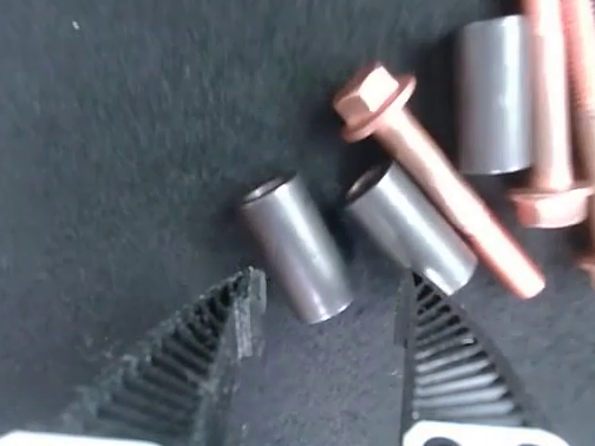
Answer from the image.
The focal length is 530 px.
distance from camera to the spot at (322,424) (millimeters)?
169 millimeters.

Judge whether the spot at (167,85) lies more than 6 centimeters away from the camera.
Yes.

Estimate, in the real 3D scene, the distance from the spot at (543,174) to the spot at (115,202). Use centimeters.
11.6 centimeters.

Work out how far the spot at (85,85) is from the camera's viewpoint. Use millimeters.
140 millimeters.

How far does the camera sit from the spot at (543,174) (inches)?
5.6 inches.

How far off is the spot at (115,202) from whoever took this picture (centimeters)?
14.8 centimeters.

